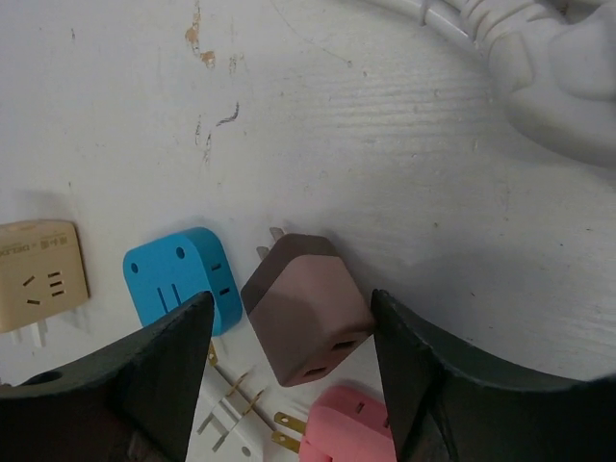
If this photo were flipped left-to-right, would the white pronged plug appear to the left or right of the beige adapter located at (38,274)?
Left.

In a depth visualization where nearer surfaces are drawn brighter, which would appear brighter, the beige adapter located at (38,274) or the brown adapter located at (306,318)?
The brown adapter.

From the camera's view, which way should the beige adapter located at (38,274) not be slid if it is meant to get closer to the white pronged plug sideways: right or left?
Left.

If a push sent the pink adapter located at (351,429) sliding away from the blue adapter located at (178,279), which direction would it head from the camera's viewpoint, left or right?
Right.

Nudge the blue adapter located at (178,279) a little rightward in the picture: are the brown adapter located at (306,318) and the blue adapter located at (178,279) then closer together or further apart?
Closer together.

